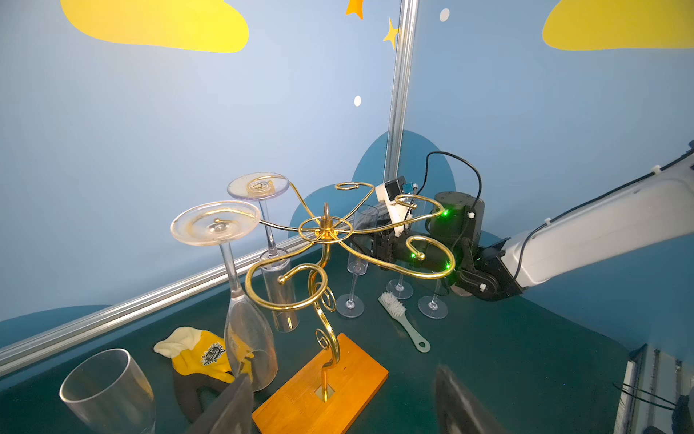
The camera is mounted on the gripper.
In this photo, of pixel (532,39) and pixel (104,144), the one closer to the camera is pixel (104,144).
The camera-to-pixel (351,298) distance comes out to 59.3 cm.
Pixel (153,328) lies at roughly 50.3 cm from the camera.
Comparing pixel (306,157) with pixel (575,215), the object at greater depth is pixel (306,157).
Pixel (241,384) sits 8.0 cm from the camera.
